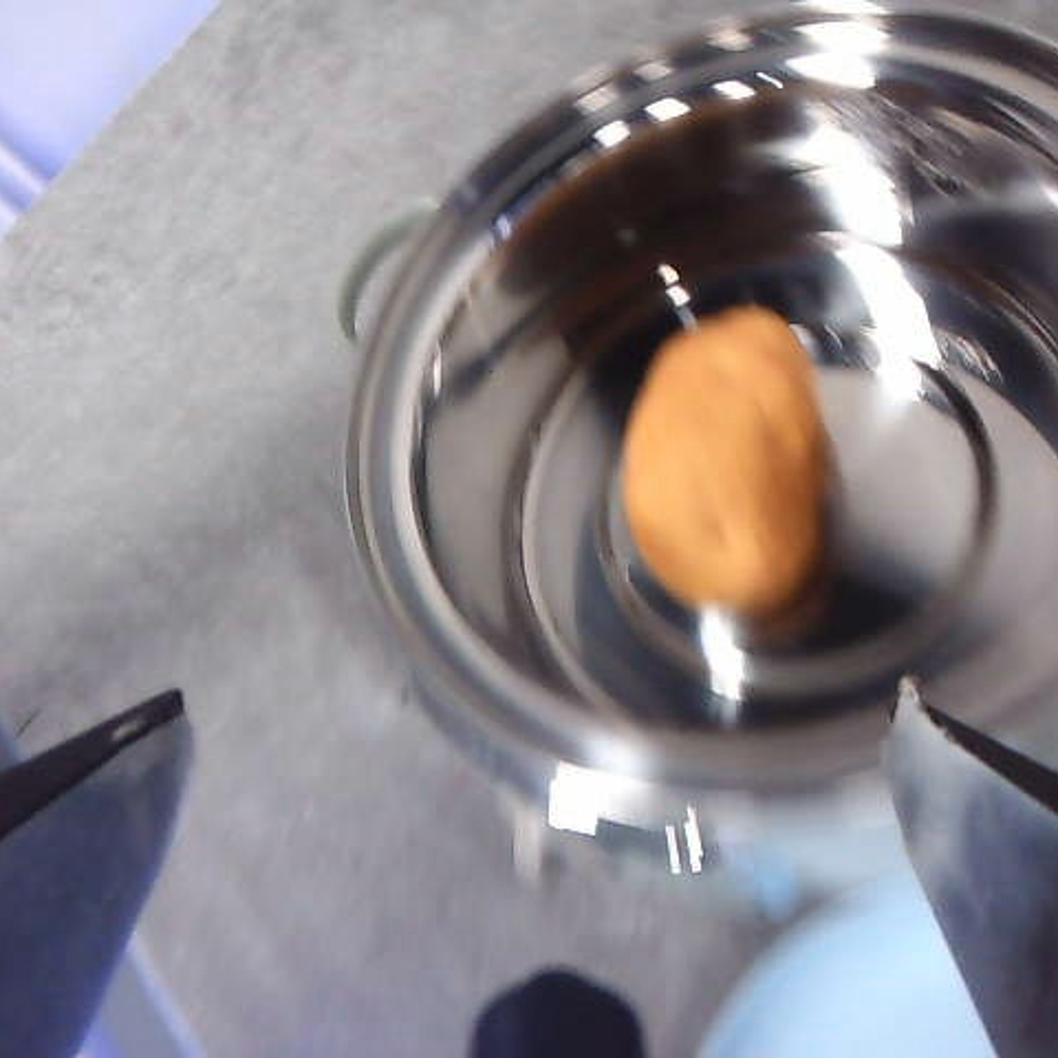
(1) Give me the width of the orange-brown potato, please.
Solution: I'd estimate 59 millimeters.
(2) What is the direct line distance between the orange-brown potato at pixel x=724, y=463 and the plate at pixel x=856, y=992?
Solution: About 168 millimeters, straight-line.
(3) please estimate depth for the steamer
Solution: Close to 293 millimeters.
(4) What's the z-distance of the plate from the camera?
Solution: Around 305 millimeters.
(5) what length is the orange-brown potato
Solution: It comes to about 92 millimeters.
